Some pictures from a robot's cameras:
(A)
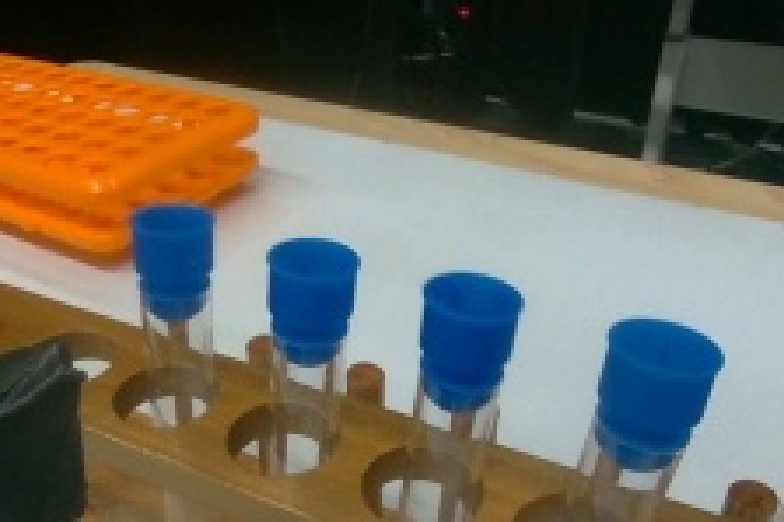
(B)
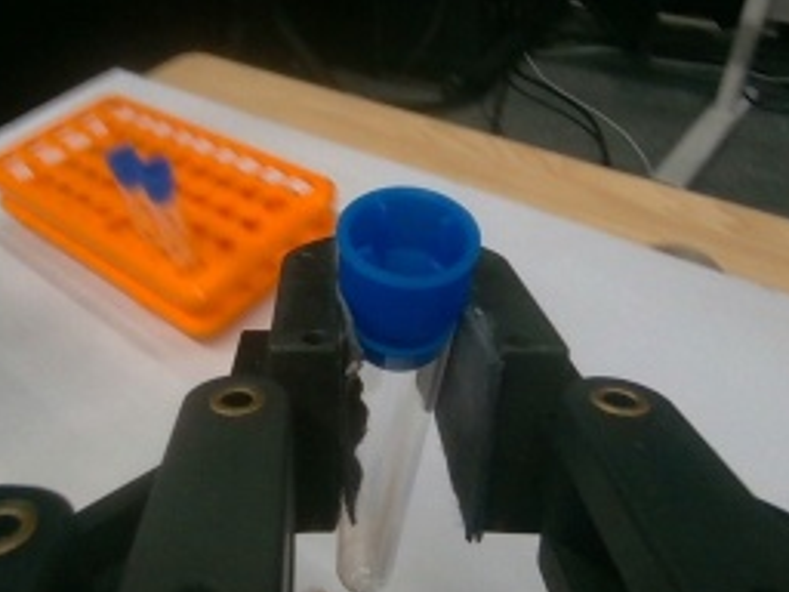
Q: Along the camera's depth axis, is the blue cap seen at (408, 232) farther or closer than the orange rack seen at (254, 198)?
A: closer
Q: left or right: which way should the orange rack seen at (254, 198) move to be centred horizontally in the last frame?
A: right
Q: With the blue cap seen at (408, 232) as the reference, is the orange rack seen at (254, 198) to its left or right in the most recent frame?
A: left
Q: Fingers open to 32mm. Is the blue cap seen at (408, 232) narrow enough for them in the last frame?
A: yes
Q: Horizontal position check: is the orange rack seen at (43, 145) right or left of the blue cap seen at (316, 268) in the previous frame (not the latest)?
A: left
